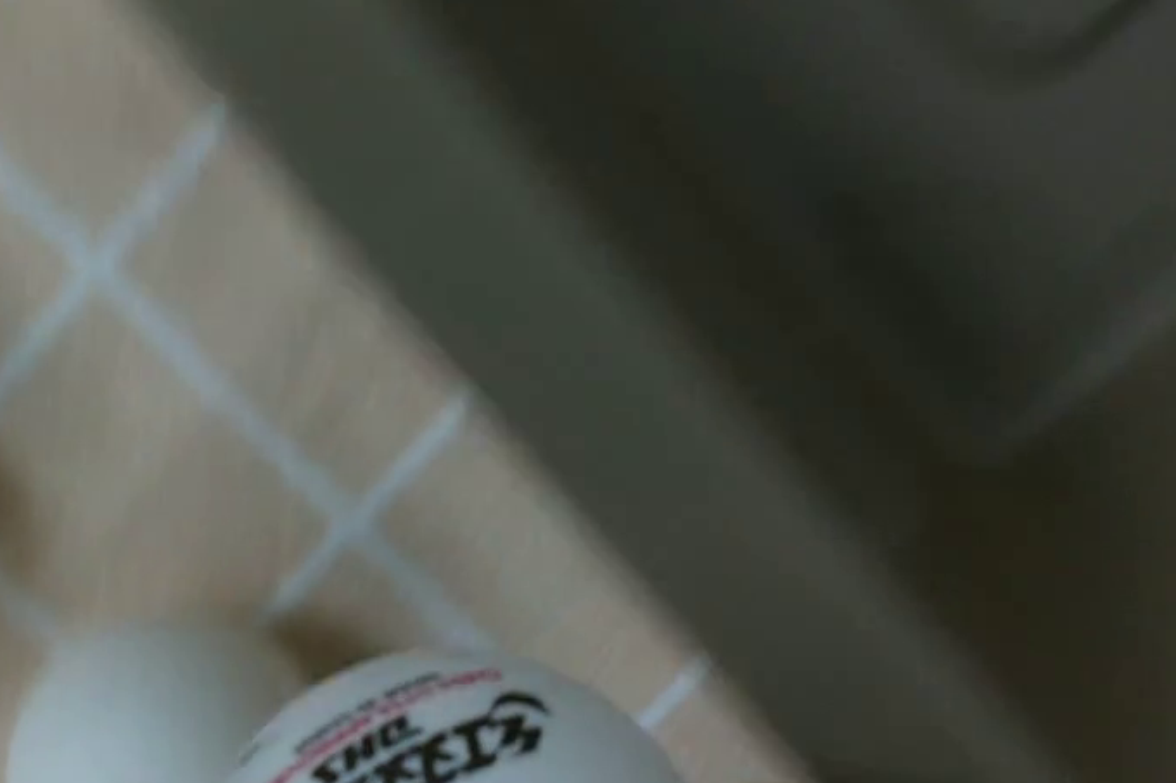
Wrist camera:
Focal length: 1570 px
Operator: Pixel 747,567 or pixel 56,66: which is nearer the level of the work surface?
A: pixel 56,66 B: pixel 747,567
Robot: A
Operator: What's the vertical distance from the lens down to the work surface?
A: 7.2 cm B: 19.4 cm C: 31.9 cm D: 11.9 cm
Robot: B
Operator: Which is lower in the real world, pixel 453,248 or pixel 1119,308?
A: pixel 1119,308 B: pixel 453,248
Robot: A
